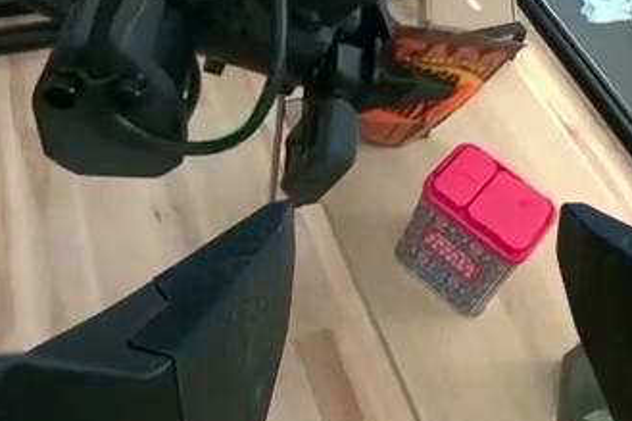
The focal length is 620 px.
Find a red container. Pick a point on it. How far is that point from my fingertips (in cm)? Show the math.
Where the fingertips would meet: at (431, 229), depth ≈ 10.9 cm
Red container: at (483, 218), depth ≈ 31.8 cm
Forward = object depth - fingertip depth = 31.8 - 10.9 = 20.9 cm
Right of the fingertips ≈ 4.6 cm
Down from the fingertips ≈ 3.0 cm
Straight-line distance = sqrt(forward^2 + right^2 + down^2) = sqrt(20.9^2 + 4.6^2 + 3.0^2) = 21.6 cm
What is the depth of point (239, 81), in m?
0.642
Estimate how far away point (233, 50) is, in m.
0.318
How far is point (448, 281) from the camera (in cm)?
35.8
